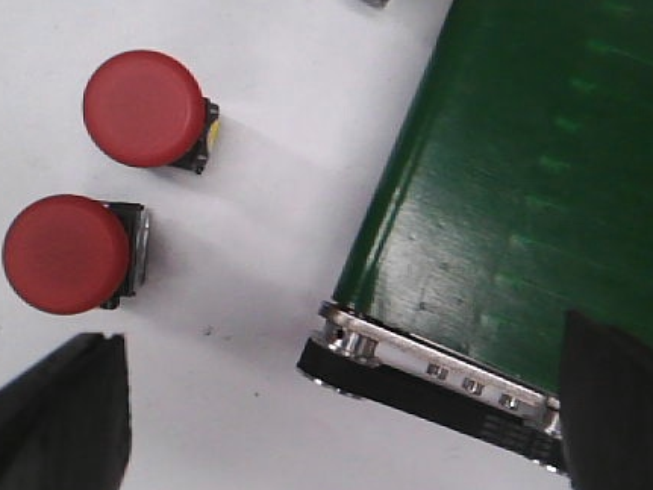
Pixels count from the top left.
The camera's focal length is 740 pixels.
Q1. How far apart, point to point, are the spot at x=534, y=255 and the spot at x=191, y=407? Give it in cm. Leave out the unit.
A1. 15.6

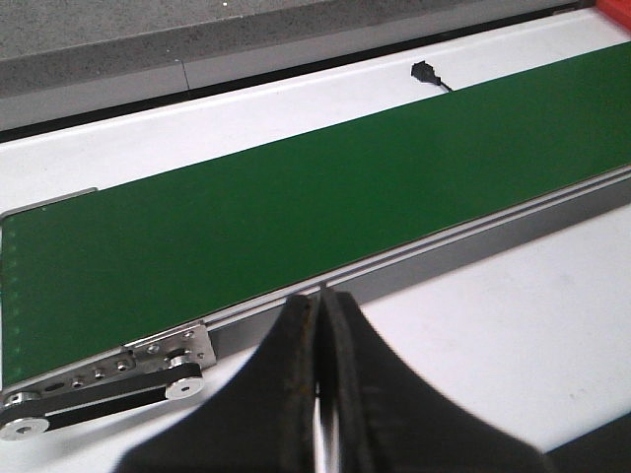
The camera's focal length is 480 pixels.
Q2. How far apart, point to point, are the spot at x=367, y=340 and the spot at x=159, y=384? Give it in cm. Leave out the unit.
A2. 27.3

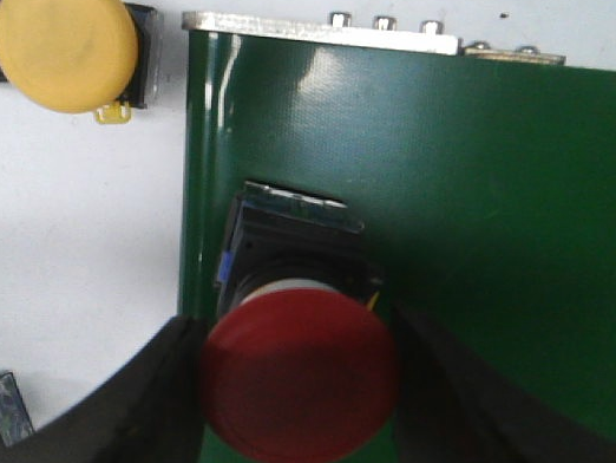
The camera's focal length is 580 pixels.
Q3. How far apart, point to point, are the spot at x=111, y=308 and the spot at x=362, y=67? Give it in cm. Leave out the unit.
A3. 15.6

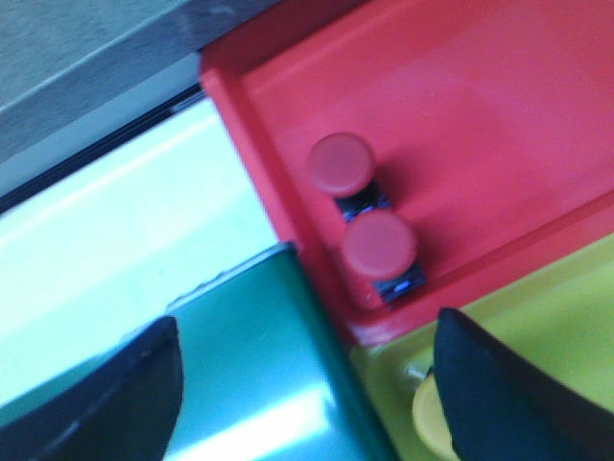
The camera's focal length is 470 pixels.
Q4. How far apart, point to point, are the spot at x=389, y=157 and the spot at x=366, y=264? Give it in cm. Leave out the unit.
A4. 11.8

